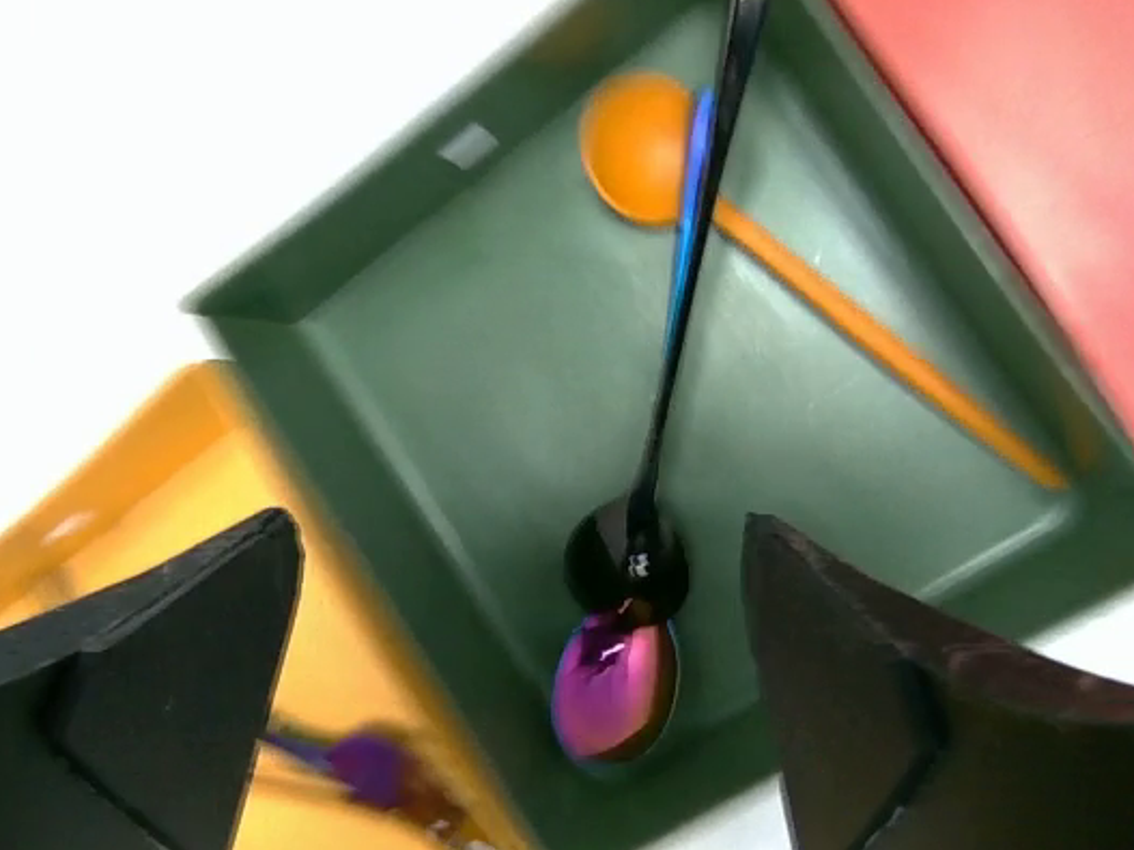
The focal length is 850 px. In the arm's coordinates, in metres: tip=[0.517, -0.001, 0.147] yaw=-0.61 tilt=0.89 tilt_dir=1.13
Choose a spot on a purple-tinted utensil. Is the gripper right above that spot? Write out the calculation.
Purple-tinted utensil: at (375, 771)
Going straight down, the gripper lands at: (617, 483)
Offset right in the picture ≈ -0.082 m
Offset up in the picture ≈ -0.099 m
Picture right, in the arm's axes = (cos(yaw), sin(yaw)) = (cos(-0.61), sin(-0.61)) = (0.820, -0.573)
Picture up, in the arm's axes = (-sin(yaw), cos(yaw)) = (0.573, 0.820)
Move = offset right × picture right + offset up × picture up = -0.082 × (0.820, -0.573) + (-0.099) × (0.573, 0.820) = (-0.124, -0.034) m
Goal = tip + move = (0.517, -0.001) + (-0.124, -0.034) = (0.393, -0.035) m
Length of the move = √((-0.124)² + (-0.034)²) = 0.129 m
Lined up (within 0.02 m)? 0.129 ≥ 0.02, so no
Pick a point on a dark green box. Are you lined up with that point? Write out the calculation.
Dark green box: at (433, 386)
Going straight down, the gripper lands at: (617, 483)
Offset right in the picture ≈ -0.064 m
Offset up in the picture ≈ 0.034 m
Picture right, in the arm's axes = (cos(yaw), sin(yaw)) = (cos(-0.61), sin(-0.61)) = (0.820, -0.573)
Picture up, in the arm's axes = (-sin(yaw), cos(yaw)) = (0.573, 0.820)
Move = offset right × picture right + offset up × picture up = -0.064 × (0.820, -0.573) + 0.034 × (0.573, 0.820) = (-0.033, 0.065) m
Goal = tip + move = (0.517, -0.001) + (-0.033, 0.065) = (0.484, 0.064) m
Length of the move = √((-0.033)² + 0.065²) = 0.073 m
Lined up (within 0.02 m)? 0.073 ≥ 0.02, so no
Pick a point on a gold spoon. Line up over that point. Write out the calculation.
Gold spoon: at (825, 313)
Going straight down, the gripper lands at: (617, 483)
Offset right in the picture ≈ 0.065 m
Offset up in the picture ≈ 0.054 m
Picture right, in the arm's axes = (cos(yaw), sin(yaw)) = (cos(-0.61), sin(-0.61)) = (0.820, -0.573)
Picture up, in the arm's axes = (-sin(yaw), cos(yaw)) = (0.573, 0.820)
Move = offset right × picture right + offset up × picture up = 0.065 × (0.820, -0.573) + 0.054 × (0.573, 0.820) = (0.084, 0.007) m
Goal = tip + move = (0.517, -0.001) + (0.084, 0.007) = (0.601, 0.006) m
Length of the move = √(0.084² + 0.007²) = 0.084 m
Lined up already (within 0.02 m)? 0.084 ≥ 0.02, so no
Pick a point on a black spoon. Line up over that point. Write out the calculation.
Black spoon: at (683, 321)
Going straight down, the gripper lands at: (617, 483)
Offset right in the picture ≈ 0.021 m
Offset up in the picture ≈ 0.052 m
Picture right, in the arm's axes = (cos(yaw), sin(yaw)) = (cos(-0.61), sin(-0.61)) = (0.820, -0.573)
Picture up, in the arm's axes = (-sin(yaw), cos(yaw)) = (0.573, 0.820)
Move = offset right × picture right + offset up × picture up = 0.021 × (0.820, -0.573) + 0.052 × (0.573, 0.820) = (0.047, 0.031) m
Goal = tip + move = (0.517, -0.001) + (0.047, 0.031) = (0.564, 0.030) m
Length of the move = √(0.047² + 0.031²) = 0.056 m
Lined up already (within 0.02 m)? 0.056 ≥ 0.02, so no
